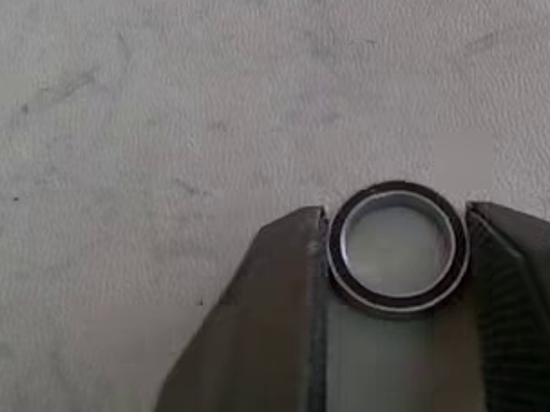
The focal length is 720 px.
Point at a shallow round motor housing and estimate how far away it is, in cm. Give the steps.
Position in the image: (397, 241)
Endpoints: (398, 181), (398, 317)
Size in pixels = 317 − 181 = 136 px
Real size ≈ 2.0 cm
Distance = focal length × real size ÷ size in pixels = 720 × 2.0 ÷ 136 = 10.6 cm
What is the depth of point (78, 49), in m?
0.125
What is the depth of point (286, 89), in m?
0.118
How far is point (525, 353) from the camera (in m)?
0.076
